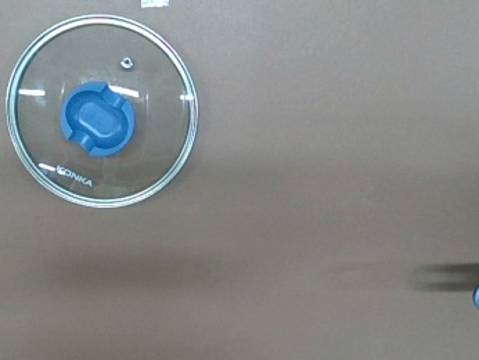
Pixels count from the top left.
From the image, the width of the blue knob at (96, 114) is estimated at 2.4 inches.
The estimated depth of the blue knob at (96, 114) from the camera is 17.5 inches.
